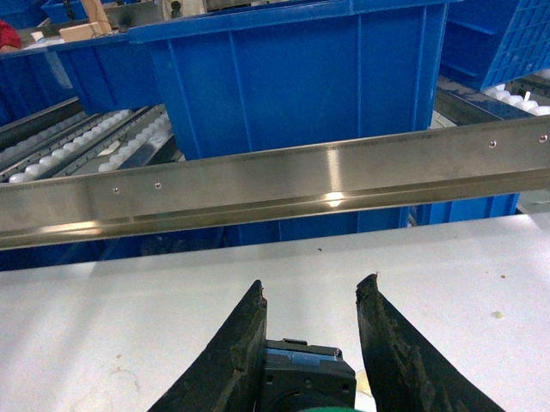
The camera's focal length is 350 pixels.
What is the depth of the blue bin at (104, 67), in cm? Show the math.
Physical size: about 16.9 cm
Endpoints: (99, 38), (112, 109)
Apparent size = sqrt((112 - 99)^2 + (109 - 38)^2) = 72 px
Distance = focal length * physical size / apparent size = 350 * 16.9 / 72 = 82.2 cm
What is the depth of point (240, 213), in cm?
45.7
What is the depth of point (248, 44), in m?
0.363
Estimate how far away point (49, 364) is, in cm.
43.3
